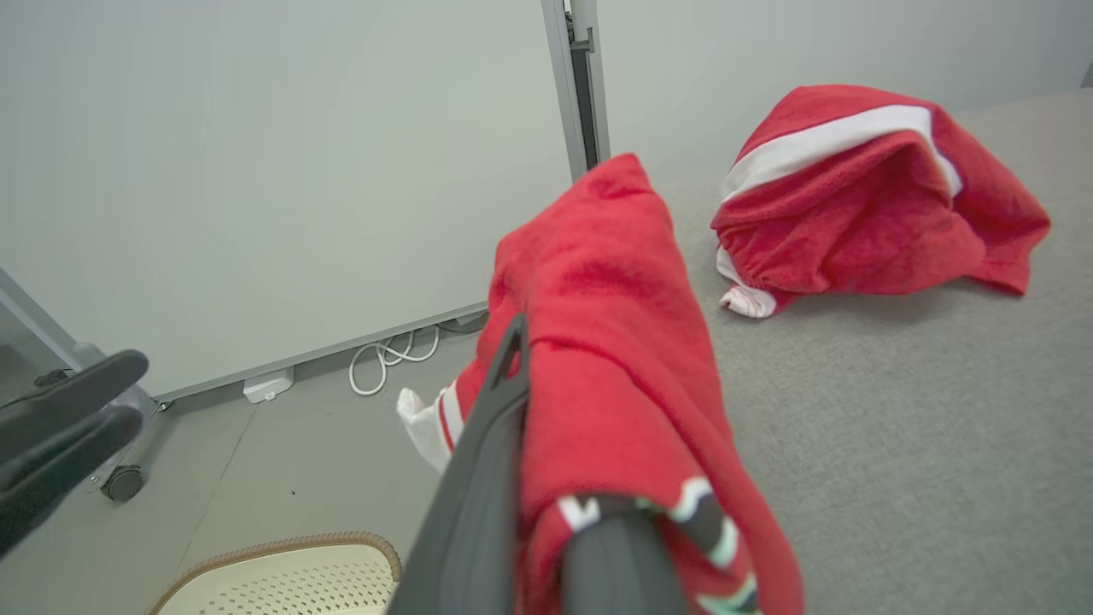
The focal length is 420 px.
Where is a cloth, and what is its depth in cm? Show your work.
Position in the image: (874, 207)
Endpoints: (868, 88), (886, 293)
Size in pixels = √((886 - 868)² + (293 - 88)²) = 206 px
Real size ≈ 11.6 cm
Depth = focal length × real size / size in pixels = 420 × 11.6 / 206 = 23.7 cm
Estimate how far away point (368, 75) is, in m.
0.595
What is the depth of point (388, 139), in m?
0.649
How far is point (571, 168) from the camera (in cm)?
73.0
